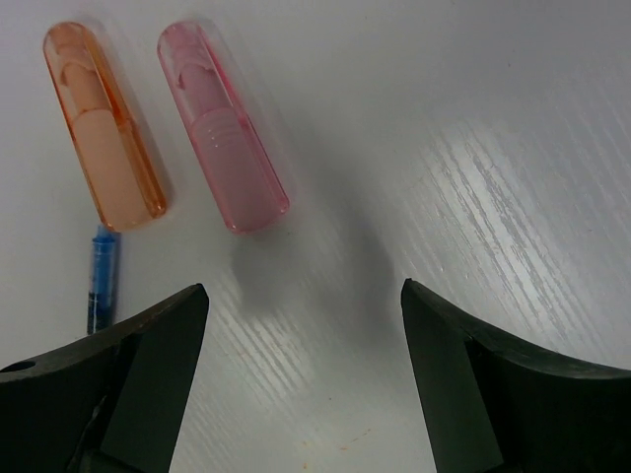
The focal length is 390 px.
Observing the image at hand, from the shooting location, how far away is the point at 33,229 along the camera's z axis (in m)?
0.178

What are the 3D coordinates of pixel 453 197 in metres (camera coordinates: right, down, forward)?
(0.054, -0.017, 0.154)

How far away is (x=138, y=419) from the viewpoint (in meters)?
0.092

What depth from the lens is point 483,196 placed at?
153mm

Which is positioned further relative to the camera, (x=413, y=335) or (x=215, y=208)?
(x=215, y=208)

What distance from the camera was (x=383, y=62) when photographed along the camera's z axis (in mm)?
149

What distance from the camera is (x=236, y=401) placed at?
0.596 feet

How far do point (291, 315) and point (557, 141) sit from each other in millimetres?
127

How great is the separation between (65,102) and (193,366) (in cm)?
11.6

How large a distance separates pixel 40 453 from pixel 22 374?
0.013 m

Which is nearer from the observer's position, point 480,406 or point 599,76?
point 480,406

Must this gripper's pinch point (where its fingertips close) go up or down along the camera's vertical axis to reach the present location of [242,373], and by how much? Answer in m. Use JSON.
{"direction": "down", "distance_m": 0.043}

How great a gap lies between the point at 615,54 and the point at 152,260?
0.656 feet

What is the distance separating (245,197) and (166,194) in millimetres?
40

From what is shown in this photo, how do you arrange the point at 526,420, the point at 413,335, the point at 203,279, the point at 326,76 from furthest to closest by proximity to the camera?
the point at 203,279, the point at 326,76, the point at 413,335, the point at 526,420

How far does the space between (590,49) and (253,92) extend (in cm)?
12.6

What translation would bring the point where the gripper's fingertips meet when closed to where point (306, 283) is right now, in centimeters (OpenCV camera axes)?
(0.0, 0.0, 1.8)

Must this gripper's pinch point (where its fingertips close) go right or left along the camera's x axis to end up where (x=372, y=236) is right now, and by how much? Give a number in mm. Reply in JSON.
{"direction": "right", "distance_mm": 28}

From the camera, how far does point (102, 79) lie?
0.152 meters

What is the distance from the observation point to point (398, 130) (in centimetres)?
15.2

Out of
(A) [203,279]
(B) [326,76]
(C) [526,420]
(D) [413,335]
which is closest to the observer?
(C) [526,420]

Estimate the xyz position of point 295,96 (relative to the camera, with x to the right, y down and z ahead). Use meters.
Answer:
(-0.009, -0.057, 0.155)

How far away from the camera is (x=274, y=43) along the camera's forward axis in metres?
0.152

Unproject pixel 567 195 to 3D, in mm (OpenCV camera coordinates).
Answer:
(97, -17, 149)

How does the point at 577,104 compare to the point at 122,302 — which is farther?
the point at 122,302

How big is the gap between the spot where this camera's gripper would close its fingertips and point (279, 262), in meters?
0.023

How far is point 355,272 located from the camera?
164mm
